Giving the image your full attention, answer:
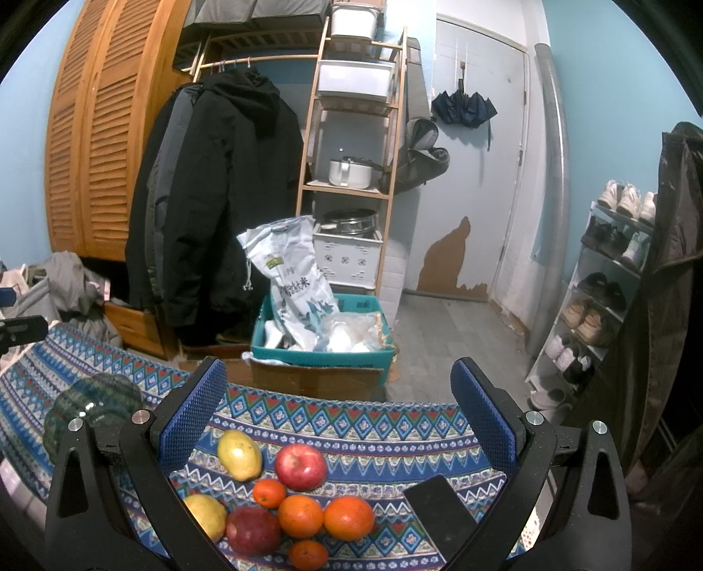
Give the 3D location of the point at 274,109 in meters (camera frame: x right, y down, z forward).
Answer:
(-0.211, -0.562, 0.726)

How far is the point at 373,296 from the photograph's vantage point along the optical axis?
86.1cm

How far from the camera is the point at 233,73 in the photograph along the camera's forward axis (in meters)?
0.568

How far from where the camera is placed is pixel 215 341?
953 millimetres

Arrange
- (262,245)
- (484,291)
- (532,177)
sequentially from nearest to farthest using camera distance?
(262,245) < (532,177) < (484,291)

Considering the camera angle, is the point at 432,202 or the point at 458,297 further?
the point at 458,297

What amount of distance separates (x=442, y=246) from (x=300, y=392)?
1366 mm

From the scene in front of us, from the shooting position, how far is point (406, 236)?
116.5 cm

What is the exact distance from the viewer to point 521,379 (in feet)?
3.445

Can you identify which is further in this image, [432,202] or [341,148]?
[432,202]

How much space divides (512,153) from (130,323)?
2284 millimetres

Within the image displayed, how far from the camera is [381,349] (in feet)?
2.105

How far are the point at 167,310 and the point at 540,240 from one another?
1.887 metres

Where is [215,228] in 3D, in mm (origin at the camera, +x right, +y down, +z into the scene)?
(-325, -146, 648)

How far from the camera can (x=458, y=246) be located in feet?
5.427

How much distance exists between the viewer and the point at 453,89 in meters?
1.231

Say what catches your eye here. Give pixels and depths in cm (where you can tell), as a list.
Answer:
- plate (92, 406)
- dark red apple (253, 529)
- shoe rack (606, 286)
- black phone (440, 514)
- yellow pear (240, 455): 28.9 cm

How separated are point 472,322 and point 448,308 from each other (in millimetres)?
198
